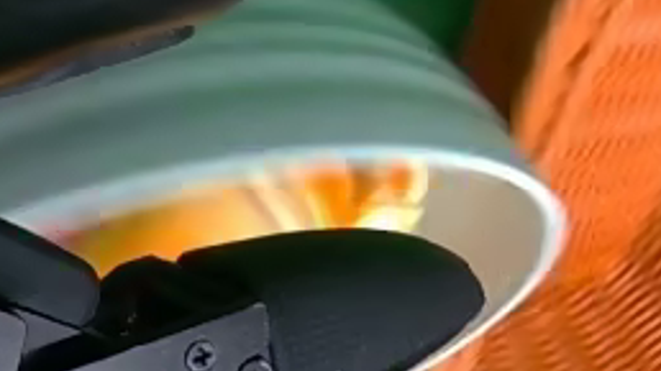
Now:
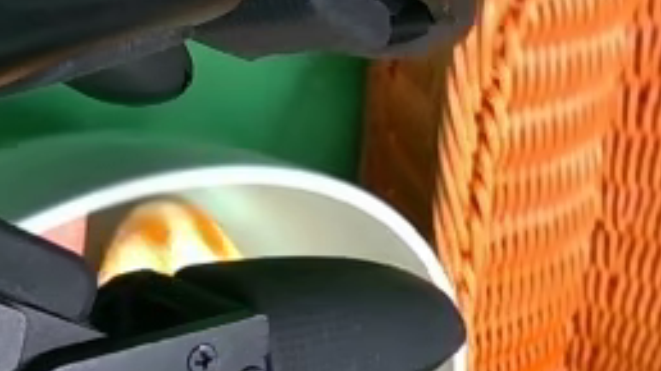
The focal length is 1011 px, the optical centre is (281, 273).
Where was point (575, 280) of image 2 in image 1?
[658, 184]
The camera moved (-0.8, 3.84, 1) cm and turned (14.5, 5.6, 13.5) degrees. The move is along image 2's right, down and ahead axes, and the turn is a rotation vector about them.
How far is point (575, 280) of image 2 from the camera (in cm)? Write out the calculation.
In image 1: (658, 184)
Lens distortion: small
Without the rotation = (658, 184) rotated by (-14.5, -5.6, -13.5) degrees = (549, 366)
Shift in y = 366 - 280 = 86 px
Pixels from centre = 366 - 273 = 93 px
Depth = (focal length × move down - pixels from centre × move ahead) / shift = (1011 × 3.84 - 93 × 1) / 86 = (3882.24 - 93) / 86 = 3789.24 / 86 = 44.1 cm
